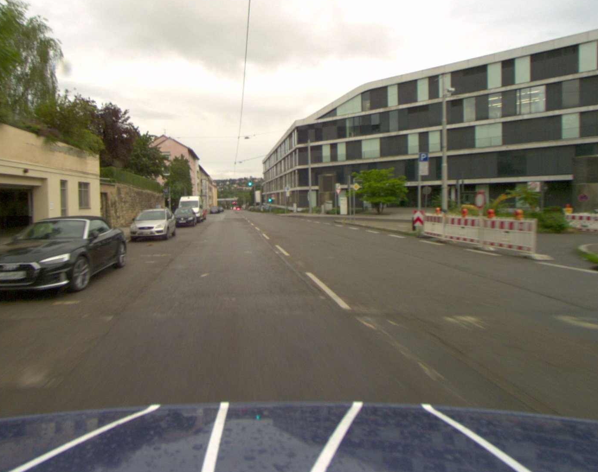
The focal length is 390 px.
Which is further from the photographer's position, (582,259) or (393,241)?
(393,241)

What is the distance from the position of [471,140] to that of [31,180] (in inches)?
2040

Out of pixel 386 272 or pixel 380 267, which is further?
pixel 380 267

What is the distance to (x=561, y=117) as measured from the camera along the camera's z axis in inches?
1904

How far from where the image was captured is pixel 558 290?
32.6 feet

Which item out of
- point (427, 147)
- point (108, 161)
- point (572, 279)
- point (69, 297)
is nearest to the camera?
point (69, 297)

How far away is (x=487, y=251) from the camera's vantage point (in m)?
14.4

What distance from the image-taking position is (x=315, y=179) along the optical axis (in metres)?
66.3

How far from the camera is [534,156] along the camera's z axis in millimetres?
48242

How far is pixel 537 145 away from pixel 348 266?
1822 inches

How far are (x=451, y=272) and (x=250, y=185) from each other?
6465 cm

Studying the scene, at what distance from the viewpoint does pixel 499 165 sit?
50294mm

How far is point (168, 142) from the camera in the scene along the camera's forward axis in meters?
68.4

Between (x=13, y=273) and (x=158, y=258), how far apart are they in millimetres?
6230

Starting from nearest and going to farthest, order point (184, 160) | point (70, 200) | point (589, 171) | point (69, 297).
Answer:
point (69, 297), point (70, 200), point (589, 171), point (184, 160)

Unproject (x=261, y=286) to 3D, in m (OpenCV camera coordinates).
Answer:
(-0.99, 1.19, 9.51)

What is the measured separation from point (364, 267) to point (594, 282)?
17.6 ft

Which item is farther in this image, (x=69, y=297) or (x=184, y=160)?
(x=184, y=160)

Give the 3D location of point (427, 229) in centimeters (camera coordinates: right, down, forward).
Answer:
(535, -36, 1863)

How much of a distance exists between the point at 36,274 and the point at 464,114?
5608 cm

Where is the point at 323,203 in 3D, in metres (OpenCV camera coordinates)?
(2.80, -4.72, 57.36)

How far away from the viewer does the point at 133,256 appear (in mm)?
12579

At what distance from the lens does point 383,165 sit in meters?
58.5
